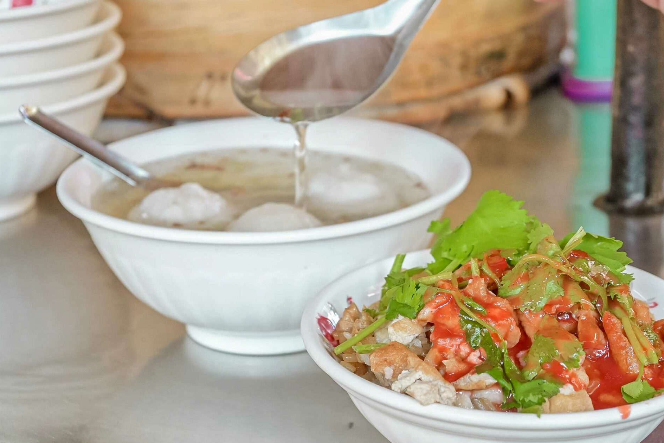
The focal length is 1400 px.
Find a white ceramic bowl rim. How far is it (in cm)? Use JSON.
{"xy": [488, 416], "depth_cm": 37.4}
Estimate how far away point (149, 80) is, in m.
0.707
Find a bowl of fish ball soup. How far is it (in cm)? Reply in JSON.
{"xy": [262, 218], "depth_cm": 48.2}
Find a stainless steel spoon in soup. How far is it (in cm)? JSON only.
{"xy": [93, 150], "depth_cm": 52.8}
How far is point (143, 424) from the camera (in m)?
0.469
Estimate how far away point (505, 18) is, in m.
0.741
